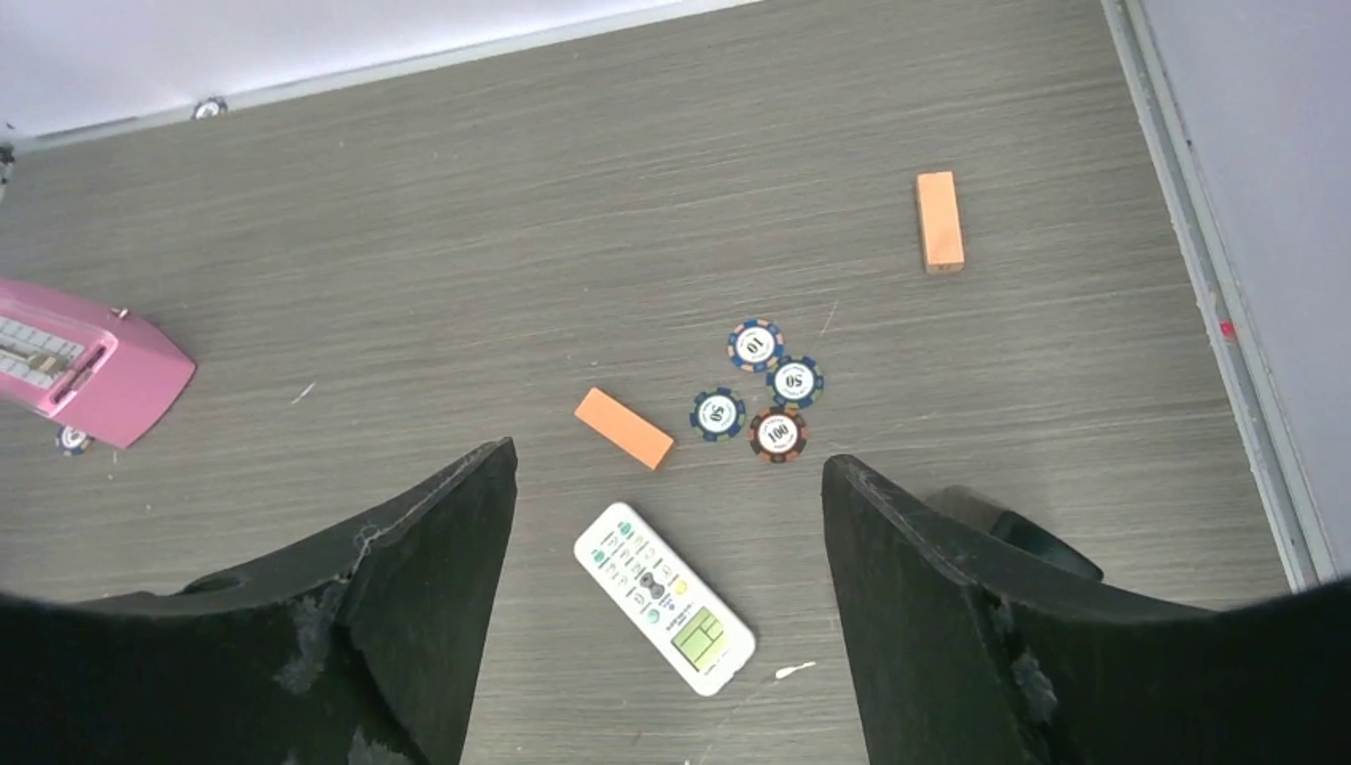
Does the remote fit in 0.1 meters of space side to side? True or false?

true

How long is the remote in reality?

around 0.130 meters

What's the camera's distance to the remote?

around 0.439 meters

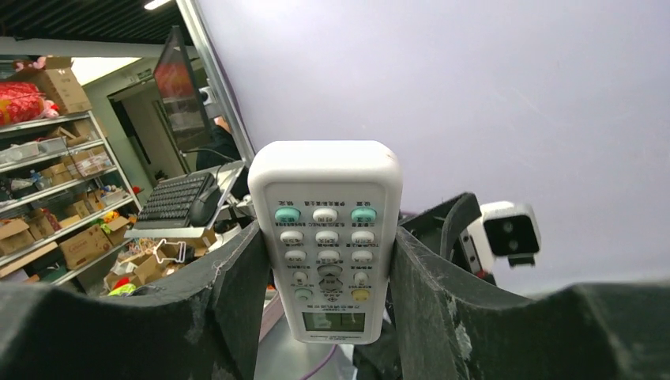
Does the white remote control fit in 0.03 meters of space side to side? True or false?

false

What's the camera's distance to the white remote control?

around 0.112 meters

